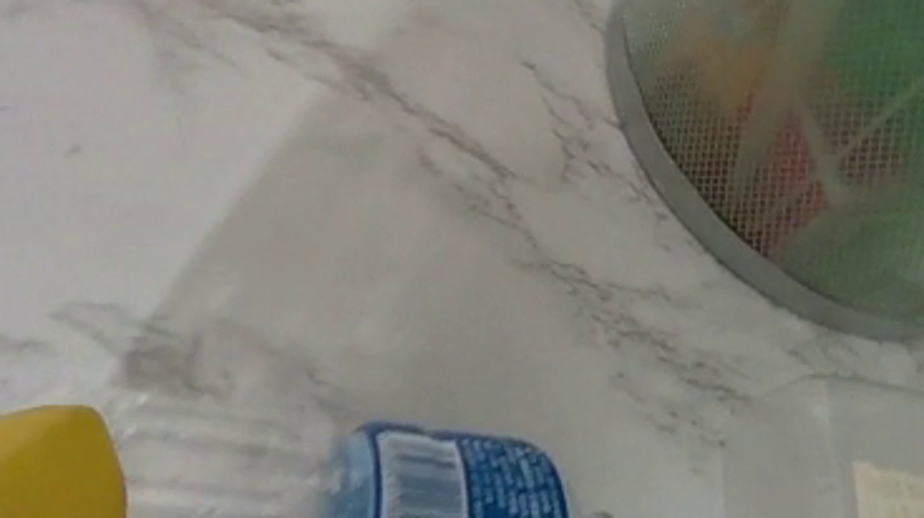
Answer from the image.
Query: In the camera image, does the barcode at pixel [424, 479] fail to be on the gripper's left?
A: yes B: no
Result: B
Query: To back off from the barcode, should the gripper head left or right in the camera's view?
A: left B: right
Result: B
